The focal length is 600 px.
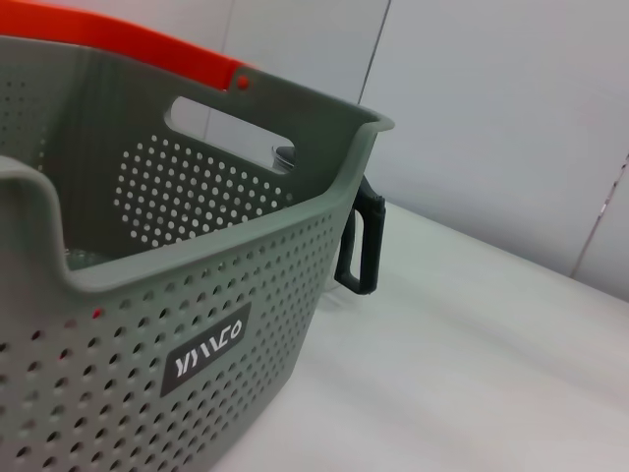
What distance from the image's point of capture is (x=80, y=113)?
0.453 meters

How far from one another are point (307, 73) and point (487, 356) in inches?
20.01

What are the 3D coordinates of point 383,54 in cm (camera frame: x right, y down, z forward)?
(11.7, -28.8, 93.2)

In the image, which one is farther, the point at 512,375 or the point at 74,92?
the point at 512,375

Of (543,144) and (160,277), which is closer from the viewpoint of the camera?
(160,277)

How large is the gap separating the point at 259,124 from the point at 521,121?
570 mm

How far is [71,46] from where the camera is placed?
1.407ft

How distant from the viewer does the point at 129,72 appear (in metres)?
0.448

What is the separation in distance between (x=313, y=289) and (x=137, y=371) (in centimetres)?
16.5

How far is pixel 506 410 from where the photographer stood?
47.5 centimetres

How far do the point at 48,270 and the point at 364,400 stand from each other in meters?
0.317

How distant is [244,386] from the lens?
1.008 feet

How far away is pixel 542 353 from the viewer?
597mm

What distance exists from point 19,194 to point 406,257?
2.111 ft

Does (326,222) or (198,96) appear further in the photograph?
(198,96)

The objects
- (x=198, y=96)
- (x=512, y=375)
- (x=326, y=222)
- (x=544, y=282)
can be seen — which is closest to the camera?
(x=326, y=222)

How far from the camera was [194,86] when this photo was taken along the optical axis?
0.438 metres

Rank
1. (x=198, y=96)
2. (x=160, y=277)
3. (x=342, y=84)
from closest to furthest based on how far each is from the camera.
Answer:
1. (x=160, y=277)
2. (x=198, y=96)
3. (x=342, y=84)

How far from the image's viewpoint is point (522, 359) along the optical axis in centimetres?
57.2

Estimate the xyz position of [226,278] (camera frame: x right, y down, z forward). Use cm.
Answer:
(-3.3, 1.5, 23.9)

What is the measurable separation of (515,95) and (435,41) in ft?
0.465

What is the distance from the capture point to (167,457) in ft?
0.835

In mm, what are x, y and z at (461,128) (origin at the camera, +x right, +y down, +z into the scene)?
(232, -169, 910)
